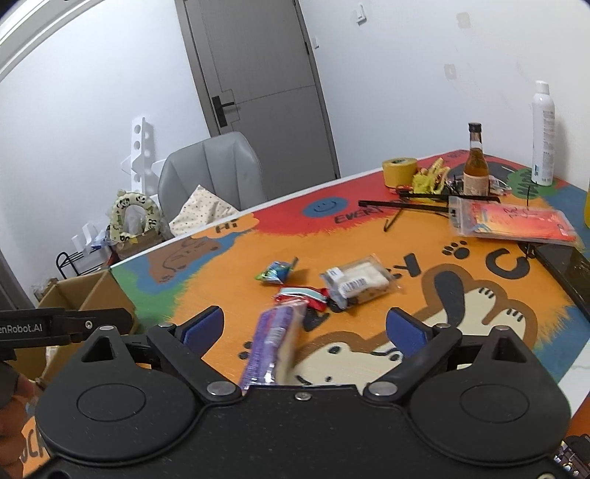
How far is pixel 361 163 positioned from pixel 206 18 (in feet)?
5.103

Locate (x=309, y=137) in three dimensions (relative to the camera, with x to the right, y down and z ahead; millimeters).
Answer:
(46, -814, 2012)

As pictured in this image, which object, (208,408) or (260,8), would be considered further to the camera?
(260,8)

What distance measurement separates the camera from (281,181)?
6.932ft

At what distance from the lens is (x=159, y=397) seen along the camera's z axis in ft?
0.157

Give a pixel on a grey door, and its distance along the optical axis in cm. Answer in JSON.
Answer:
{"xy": [259, 74], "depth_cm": 170.0}

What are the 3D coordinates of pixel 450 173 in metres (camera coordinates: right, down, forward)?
(0.354, -0.168, 0.582)

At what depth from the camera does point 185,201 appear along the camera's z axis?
3.624ft

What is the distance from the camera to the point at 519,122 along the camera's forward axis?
1.713 feet

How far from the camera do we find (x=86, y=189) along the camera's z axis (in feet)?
5.381

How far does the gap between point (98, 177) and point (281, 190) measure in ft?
4.894

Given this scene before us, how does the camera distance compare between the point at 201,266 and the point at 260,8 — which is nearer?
the point at 201,266

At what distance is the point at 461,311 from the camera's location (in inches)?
10.09

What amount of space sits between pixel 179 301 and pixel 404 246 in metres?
0.350

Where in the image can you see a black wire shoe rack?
(71, 261)

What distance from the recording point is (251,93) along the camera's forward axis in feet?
5.745

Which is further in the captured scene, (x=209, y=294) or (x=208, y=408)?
(x=209, y=294)

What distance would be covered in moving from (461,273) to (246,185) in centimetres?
94.2

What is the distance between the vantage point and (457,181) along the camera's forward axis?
476 mm
